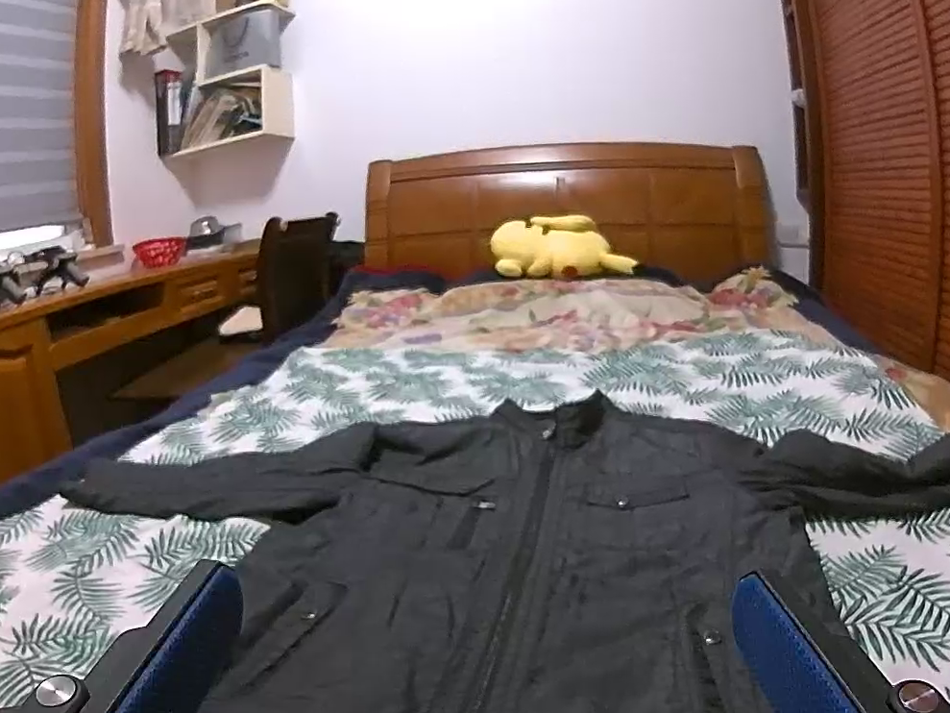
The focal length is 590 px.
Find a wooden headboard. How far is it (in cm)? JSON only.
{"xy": [682, 208], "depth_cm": 190.5}
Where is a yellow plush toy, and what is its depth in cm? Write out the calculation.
Position in the image: (564, 247)
Edges: (492, 249), (608, 245)
Apparent span = √((608 − 492)² + (249 − 245)²) = 116 px
Physical span ≈ 37.5 cm
Distance = focal length × physical span ÷ apparent span = 590 × 37.5 ÷ 116 = 190.7 cm
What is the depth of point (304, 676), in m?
0.362
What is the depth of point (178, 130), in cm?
198.8
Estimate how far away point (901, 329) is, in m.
1.086
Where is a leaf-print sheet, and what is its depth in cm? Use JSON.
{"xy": [68, 577], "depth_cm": 46.4}
